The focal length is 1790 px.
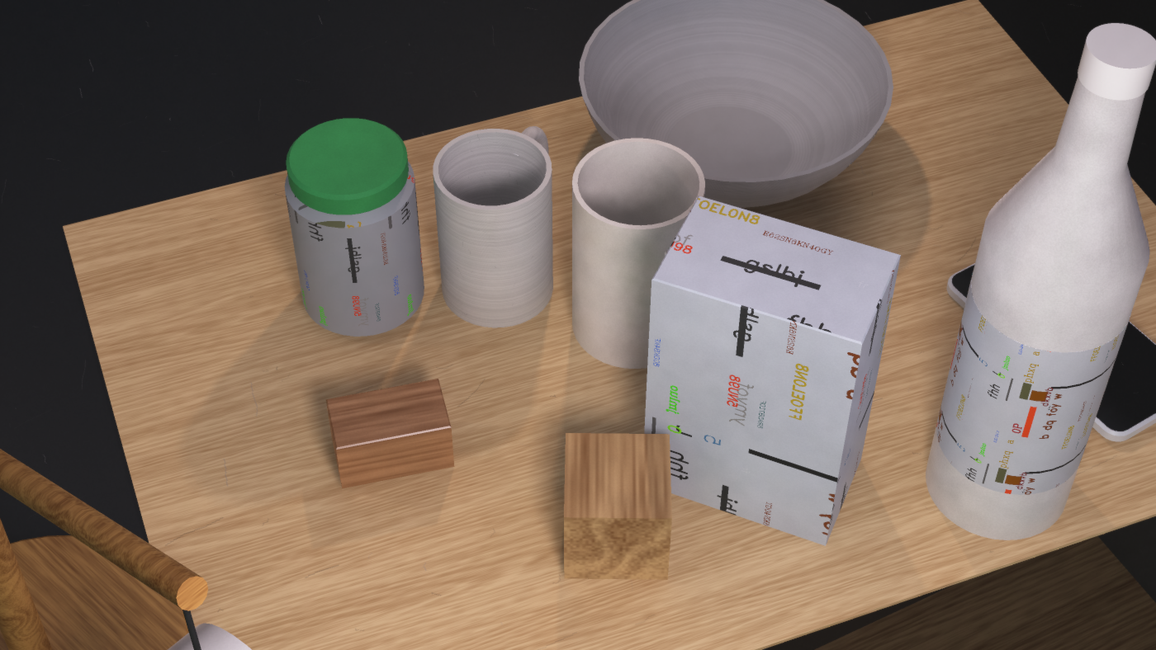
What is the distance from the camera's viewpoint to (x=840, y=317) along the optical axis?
0.834 metres

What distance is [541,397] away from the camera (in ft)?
3.318

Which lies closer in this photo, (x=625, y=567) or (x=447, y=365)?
(x=625, y=567)

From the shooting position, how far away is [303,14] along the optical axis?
1.247 meters

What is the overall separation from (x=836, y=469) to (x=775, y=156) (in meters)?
0.305

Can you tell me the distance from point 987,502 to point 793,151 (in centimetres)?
30.6

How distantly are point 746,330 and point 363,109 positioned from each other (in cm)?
42.3

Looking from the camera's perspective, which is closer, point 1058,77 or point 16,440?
point 16,440

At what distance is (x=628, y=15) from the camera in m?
1.149

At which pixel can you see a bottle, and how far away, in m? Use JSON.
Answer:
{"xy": [1047, 308], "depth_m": 0.816}

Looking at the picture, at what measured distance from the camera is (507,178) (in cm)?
104.4

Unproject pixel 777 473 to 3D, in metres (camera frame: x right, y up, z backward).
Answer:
(0.102, -0.076, -0.916)

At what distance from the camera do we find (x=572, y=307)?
1034 millimetres

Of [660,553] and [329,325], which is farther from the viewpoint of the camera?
[329,325]

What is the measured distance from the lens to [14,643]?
2.796 ft

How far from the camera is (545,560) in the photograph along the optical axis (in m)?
0.937

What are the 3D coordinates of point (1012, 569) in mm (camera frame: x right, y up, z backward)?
(418, -235, -1725)

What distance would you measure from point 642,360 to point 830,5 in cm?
28.7

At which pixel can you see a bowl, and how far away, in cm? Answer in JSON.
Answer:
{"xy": [741, 90], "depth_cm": 117.9}
